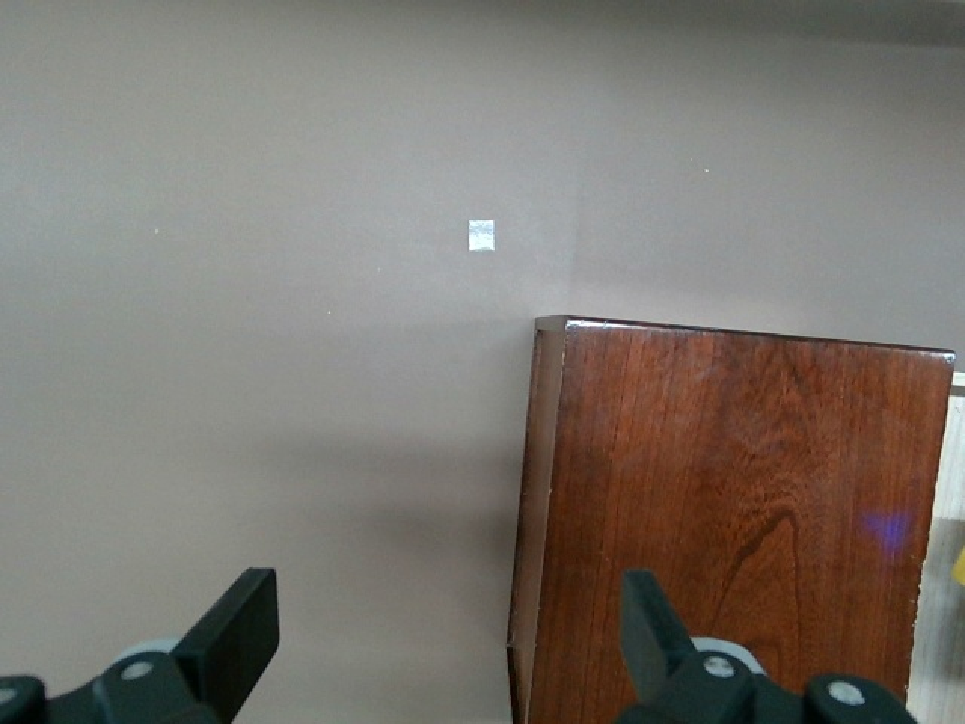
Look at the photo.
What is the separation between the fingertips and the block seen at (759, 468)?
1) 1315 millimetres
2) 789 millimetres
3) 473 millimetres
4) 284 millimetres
4
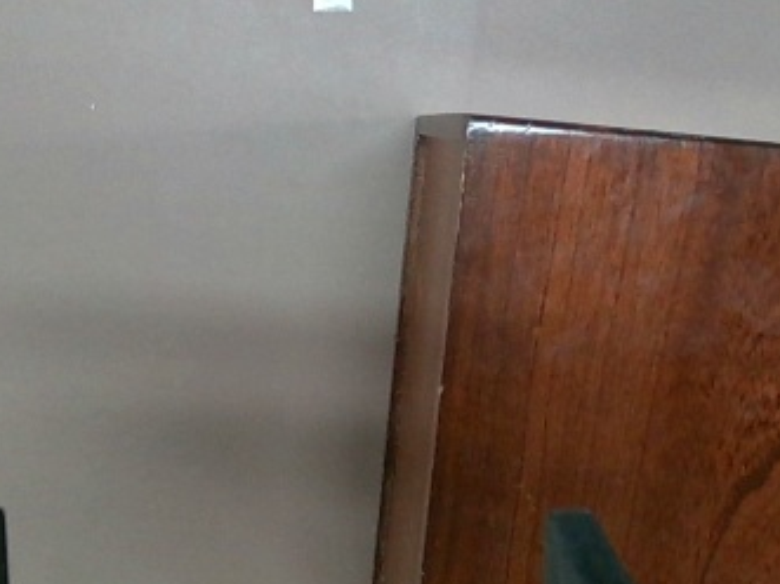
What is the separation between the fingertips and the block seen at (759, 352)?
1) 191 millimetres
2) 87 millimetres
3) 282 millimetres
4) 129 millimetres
3
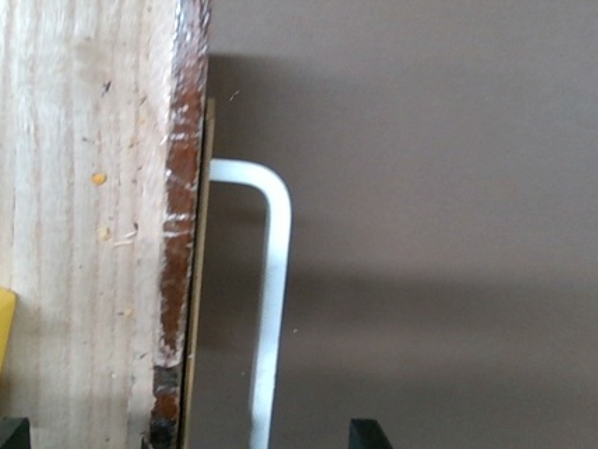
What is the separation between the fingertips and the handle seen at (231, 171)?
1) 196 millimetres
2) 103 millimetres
2
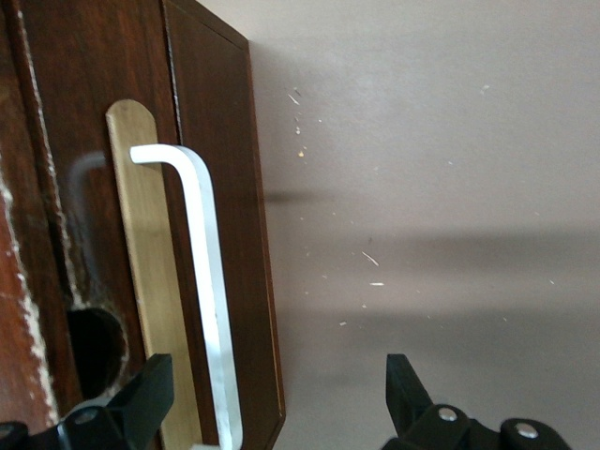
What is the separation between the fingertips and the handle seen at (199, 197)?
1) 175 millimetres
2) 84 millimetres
2
